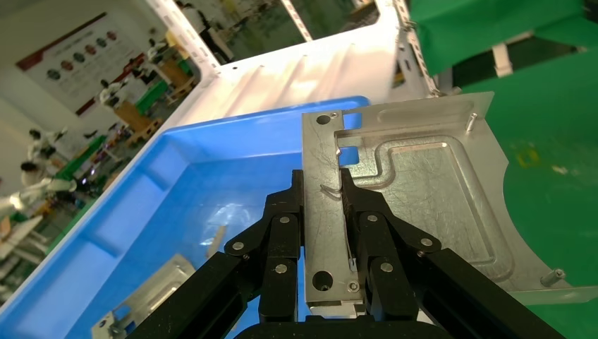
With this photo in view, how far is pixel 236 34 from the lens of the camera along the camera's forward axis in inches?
260.43

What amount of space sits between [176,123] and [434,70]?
1.105 meters

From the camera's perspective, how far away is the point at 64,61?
14.904 feet

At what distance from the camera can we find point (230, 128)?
1.486 ft

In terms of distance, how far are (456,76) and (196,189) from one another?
6.888 feet

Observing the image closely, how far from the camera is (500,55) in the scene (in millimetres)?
1315

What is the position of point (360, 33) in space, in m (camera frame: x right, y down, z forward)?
(0.120, -0.275, 0.601)

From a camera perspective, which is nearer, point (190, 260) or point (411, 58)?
point (190, 260)

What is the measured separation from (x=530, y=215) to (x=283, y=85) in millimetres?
487

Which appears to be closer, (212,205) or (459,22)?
(212,205)

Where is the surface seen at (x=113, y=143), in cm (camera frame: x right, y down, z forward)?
(-268.7, -42.9, 440.9)

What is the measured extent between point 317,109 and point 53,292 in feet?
1.289

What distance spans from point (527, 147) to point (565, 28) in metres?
0.916

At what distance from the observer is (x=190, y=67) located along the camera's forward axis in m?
4.822

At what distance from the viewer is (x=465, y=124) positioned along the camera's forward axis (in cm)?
19.7

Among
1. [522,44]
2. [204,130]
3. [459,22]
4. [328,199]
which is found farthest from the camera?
[522,44]

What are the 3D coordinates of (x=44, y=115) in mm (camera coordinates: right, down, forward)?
(-3663, -831, 4366)

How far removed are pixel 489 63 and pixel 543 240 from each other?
1863mm

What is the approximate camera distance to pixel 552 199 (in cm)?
48.7

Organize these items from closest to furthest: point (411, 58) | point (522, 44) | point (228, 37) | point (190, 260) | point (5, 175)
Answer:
point (190, 260) < point (411, 58) < point (522, 44) < point (5, 175) < point (228, 37)

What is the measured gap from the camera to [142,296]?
347mm

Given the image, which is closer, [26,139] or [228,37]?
[26,139]

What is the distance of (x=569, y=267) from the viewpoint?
0.415 m
